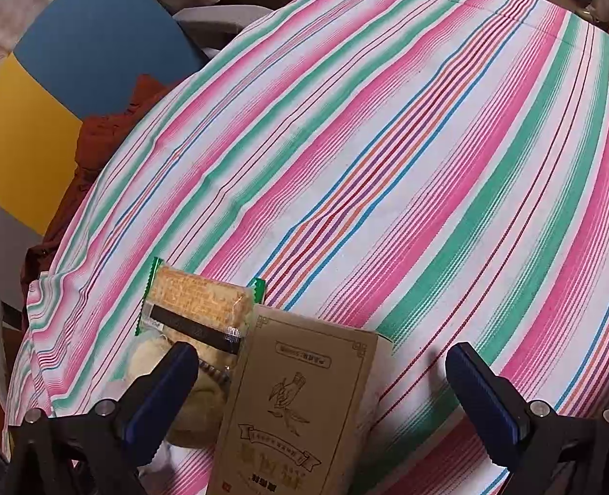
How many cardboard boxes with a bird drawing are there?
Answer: Just one
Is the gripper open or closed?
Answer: It is open
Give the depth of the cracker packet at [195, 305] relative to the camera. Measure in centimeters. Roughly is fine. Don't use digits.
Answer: Seventeen centimetres.
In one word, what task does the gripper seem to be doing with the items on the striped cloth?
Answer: Grasping
